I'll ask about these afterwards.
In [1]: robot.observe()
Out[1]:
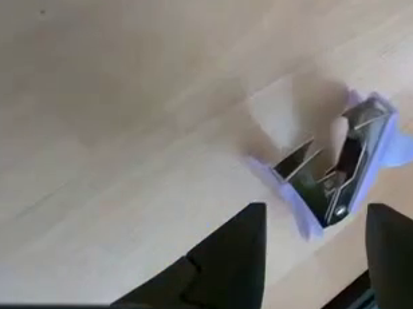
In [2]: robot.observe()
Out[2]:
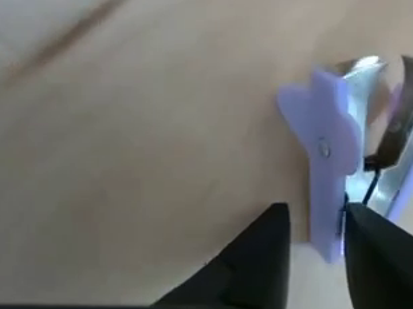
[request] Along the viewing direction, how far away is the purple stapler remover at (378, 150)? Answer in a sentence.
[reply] From where the picture was taken, the purple stapler remover at (378, 150) is about 10.9 centimeters away.
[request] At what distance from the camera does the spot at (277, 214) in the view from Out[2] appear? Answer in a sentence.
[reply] From the lens, the spot at (277, 214) in the view from Out[2] is about 9.5 centimeters away.
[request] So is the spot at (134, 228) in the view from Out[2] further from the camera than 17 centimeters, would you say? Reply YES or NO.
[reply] NO
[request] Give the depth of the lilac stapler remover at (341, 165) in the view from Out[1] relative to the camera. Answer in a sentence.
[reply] The depth of the lilac stapler remover at (341, 165) in the view from Out[1] is 14.3 centimeters.
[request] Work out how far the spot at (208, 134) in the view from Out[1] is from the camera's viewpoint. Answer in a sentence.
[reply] The camera is separated from the spot at (208, 134) in the view from Out[1] by 13.6 centimeters.
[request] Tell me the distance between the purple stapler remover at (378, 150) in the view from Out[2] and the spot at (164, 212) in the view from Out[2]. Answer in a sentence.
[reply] The actual distance between the purple stapler remover at (378, 150) in the view from Out[2] and the spot at (164, 212) in the view from Out[2] is close to 5.7 centimeters.
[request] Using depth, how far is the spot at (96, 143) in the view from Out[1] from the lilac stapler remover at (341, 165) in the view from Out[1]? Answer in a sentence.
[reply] Measured point to point, the spot at (96, 143) in the view from Out[1] and the lilac stapler remover at (341, 165) in the view from Out[1] are 7.8 centimeters apart.
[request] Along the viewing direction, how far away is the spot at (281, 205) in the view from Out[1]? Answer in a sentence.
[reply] The z-distance from the camera to the spot at (281, 205) in the view from Out[1] is 17.0 centimeters.
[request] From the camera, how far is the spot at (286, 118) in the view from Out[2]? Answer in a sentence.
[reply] The z-distance from the camera to the spot at (286, 118) in the view from Out[2] is 11.0 centimeters.
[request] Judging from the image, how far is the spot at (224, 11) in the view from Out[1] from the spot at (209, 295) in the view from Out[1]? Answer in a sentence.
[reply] The segment joining the spot at (224, 11) in the view from Out[1] and the spot at (209, 295) in the view from Out[1] has a length of 7.9 centimeters.
